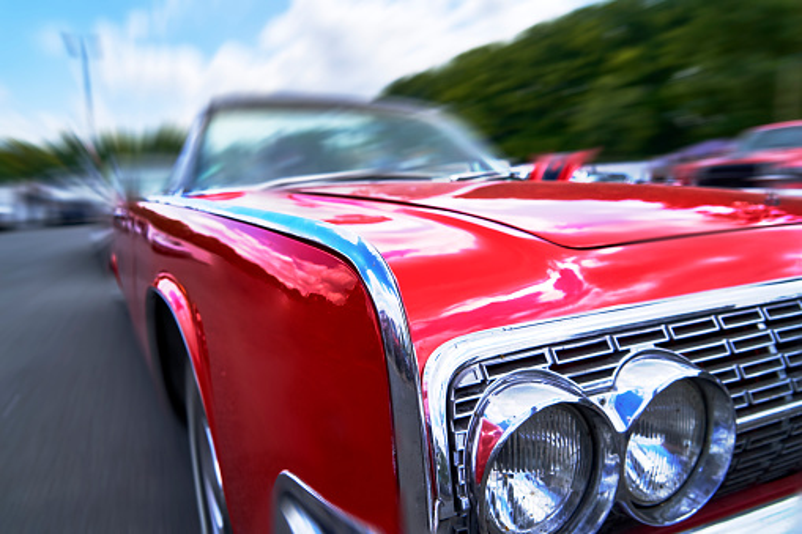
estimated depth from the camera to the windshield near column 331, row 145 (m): 3.97
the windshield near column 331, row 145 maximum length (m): 1.30
